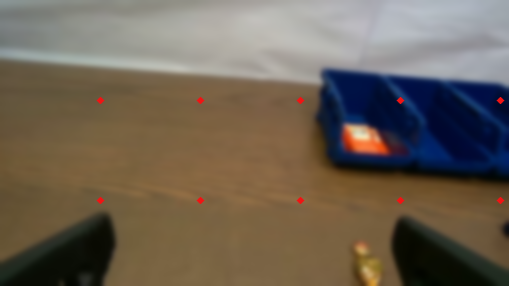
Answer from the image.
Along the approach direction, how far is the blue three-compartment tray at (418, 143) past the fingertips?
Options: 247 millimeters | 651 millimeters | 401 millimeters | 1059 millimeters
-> 247 millimeters
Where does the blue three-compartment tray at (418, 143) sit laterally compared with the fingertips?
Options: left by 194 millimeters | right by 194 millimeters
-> right by 194 millimeters
